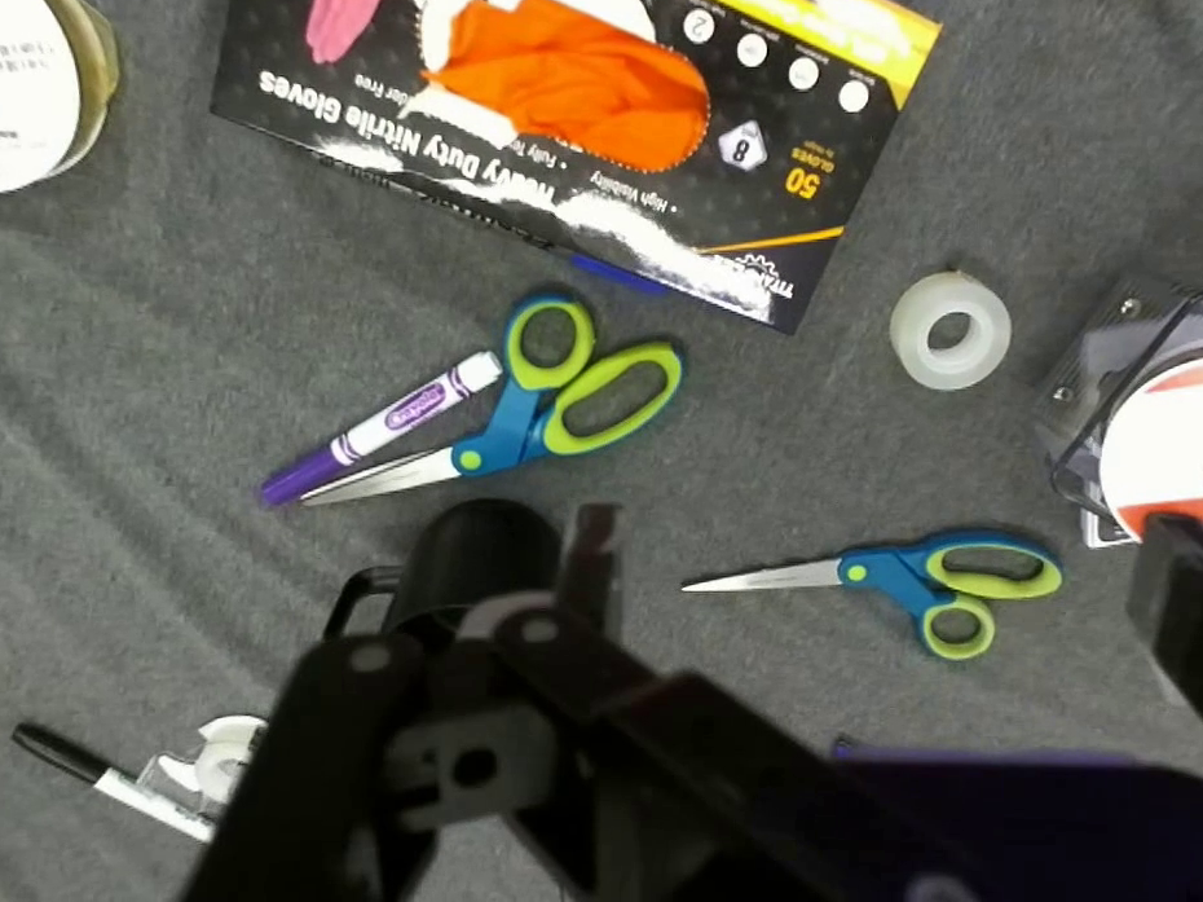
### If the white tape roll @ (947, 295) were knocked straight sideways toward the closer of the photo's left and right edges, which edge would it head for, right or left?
right

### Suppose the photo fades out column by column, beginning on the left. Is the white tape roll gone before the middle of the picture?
no

